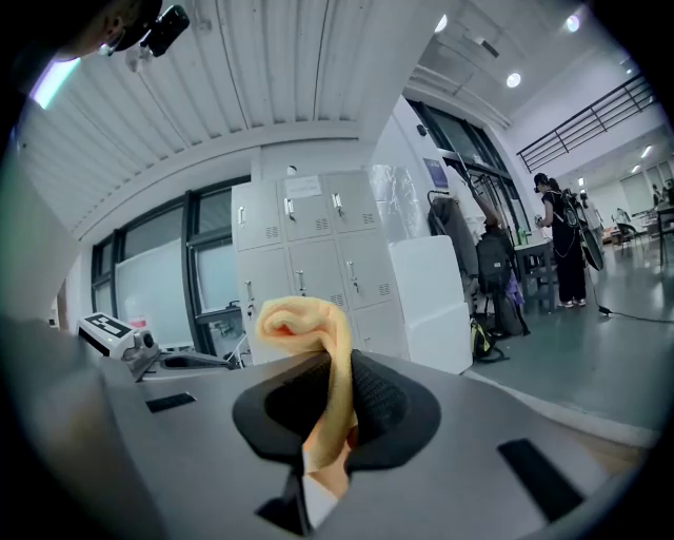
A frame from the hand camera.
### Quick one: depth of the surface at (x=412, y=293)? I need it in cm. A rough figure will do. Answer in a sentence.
From the viewpoint of this photo, the surface at (x=412, y=293) is 91 cm away.

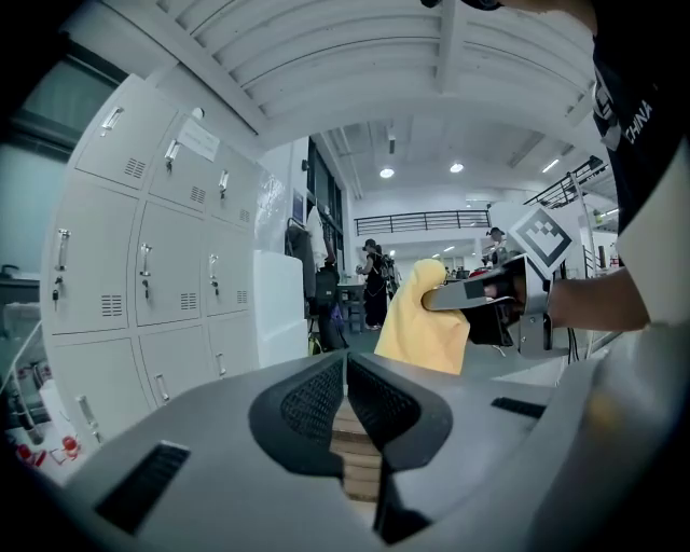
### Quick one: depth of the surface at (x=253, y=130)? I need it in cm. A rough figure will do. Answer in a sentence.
From the viewpoint of this photo, the surface at (x=253, y=130) is 131 cm away.

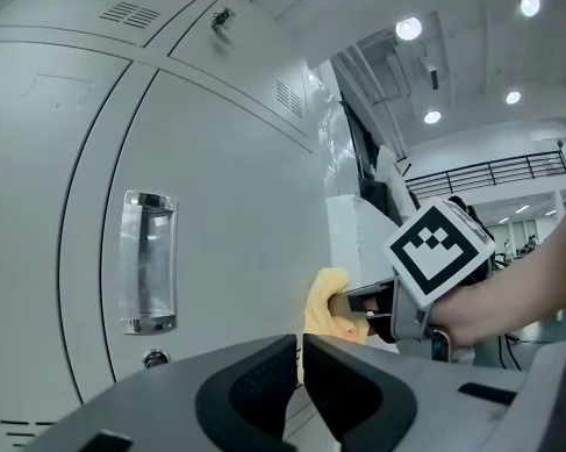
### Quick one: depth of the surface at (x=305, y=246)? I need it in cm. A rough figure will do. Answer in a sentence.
From the viewpoint of this photo, the surface at (x=305, y=246) is 25 cm away.

